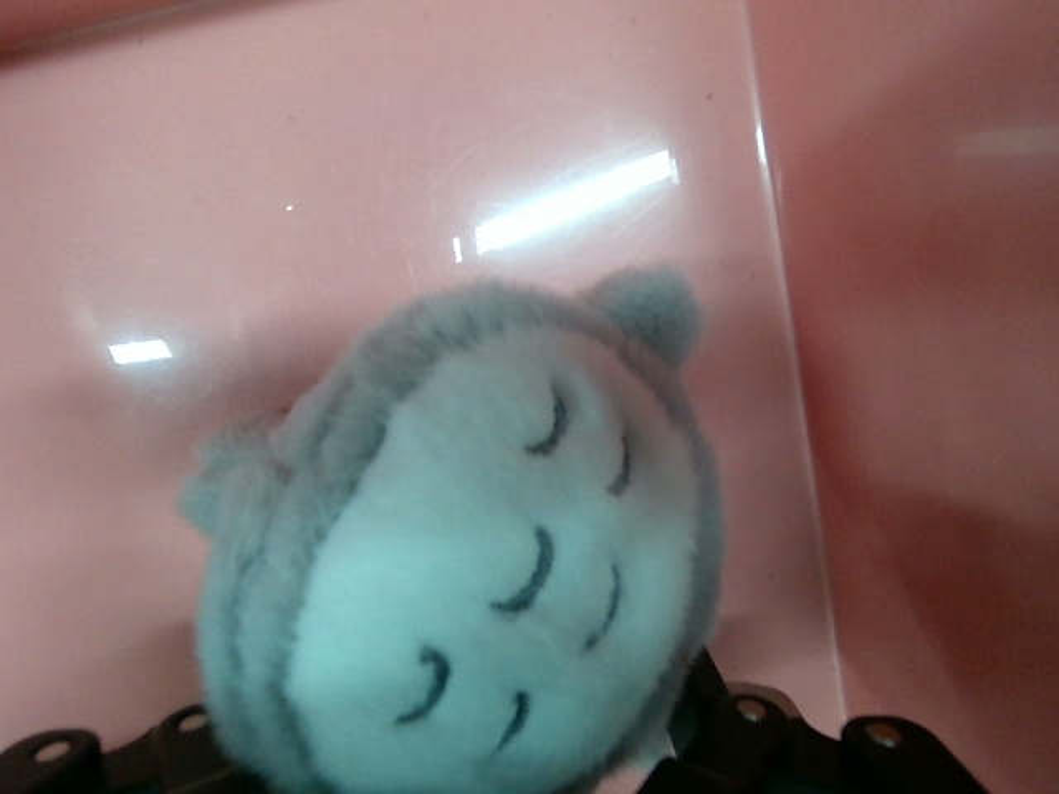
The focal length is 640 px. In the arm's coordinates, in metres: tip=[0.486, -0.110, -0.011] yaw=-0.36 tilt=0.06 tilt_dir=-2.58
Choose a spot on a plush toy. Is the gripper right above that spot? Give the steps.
Plush toy: at (460, 586)
Spot straight below the gripper: (490, 632)
Gap right in the picture ≈ 0.003 m
Gap up in the picture ≈ 0.045 m
Picture right, in the arm's axes = (cos(yaw), sin(yaw)) = (cos(-0.36), sin(-0.36)) = (0.936, -0.352)
Picture up, in the arm's axes = (-sin(yaw), cos(yaw)) = (0.352, 0.936)
Move = gap right × picture right + gap up × picture up = 0.003 × (0.936, -0.352) + 0.045 × (0.352, 0.936) = (0.019, 0.041) m
Target = tip + move = (0.486, -0.110) + (0.019, 0.041) = (0.505, -0.069) m
Length of the move = √(0.019² + 0.041²) = 0.045 m
Lined up (within 0.02 m)? 0.045 ≥ 0.02, so no
